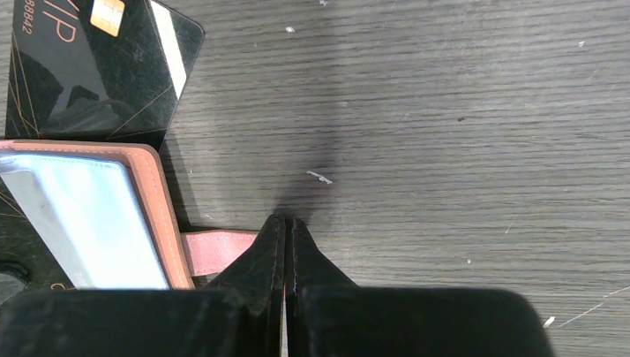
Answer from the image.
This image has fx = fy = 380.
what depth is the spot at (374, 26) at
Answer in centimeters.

Depth: 10.8 centimeters.

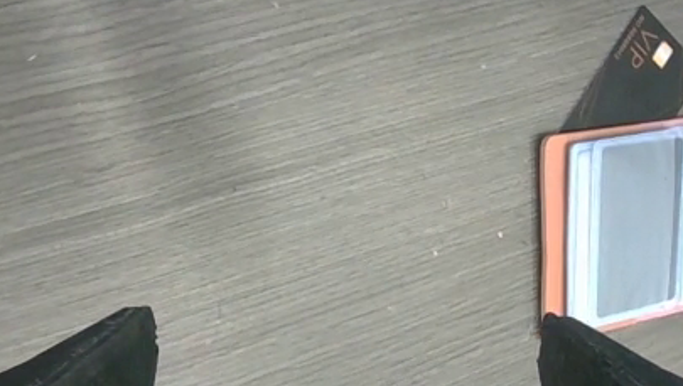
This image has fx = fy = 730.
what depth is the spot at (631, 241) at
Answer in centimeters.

Depth: 36.1 centimeters.

